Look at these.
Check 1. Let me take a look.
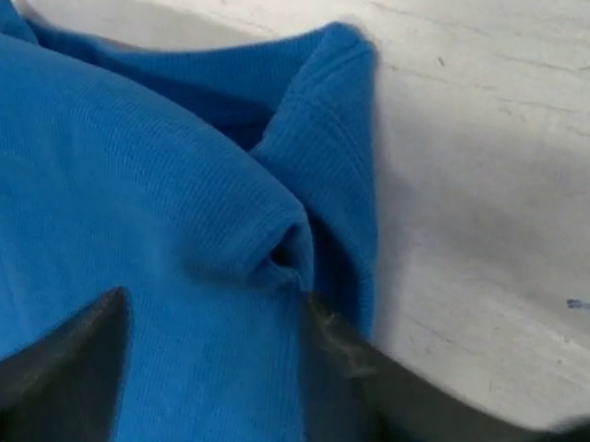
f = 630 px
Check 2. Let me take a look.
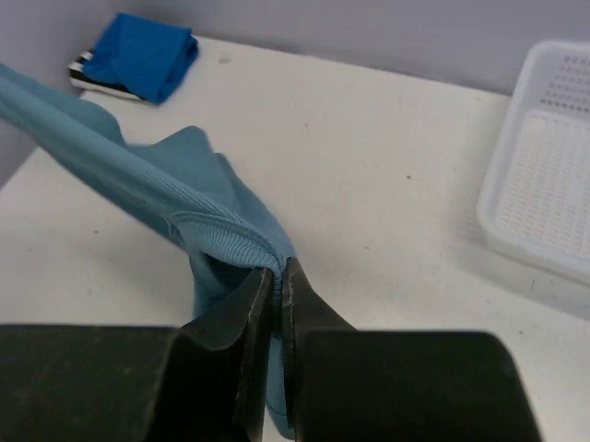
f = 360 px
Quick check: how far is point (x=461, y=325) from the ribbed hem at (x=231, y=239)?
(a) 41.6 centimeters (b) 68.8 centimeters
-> (a) 41.6 centimeters
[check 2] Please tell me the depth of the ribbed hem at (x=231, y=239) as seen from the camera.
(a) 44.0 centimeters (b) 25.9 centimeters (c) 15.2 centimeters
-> (c) 15.2 centimeters
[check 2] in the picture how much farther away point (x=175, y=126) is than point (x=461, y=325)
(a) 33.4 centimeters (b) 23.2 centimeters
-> (b) 23.2 centimeters
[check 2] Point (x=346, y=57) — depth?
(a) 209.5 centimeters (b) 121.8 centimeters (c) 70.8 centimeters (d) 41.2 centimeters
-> (c) 70.8 centimeters
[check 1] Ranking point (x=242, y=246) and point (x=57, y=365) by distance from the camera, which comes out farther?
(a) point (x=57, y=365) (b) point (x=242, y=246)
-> (b) point (x=242, y=246)
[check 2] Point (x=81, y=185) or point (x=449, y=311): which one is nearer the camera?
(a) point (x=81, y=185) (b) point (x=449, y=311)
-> (b) point (x=449, y=311)
